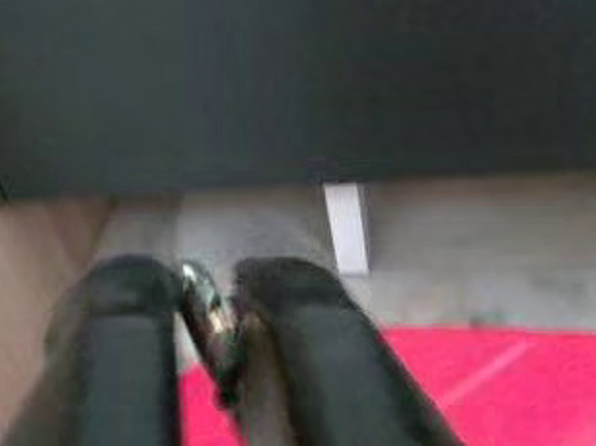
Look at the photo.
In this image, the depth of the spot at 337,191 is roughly 0.88m.
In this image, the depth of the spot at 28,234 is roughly 0.89m.
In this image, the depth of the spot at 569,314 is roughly 0.89m.
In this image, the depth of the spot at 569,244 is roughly 0.96m.
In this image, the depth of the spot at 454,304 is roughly 0.91m.
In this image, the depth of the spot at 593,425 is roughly 0.29m.
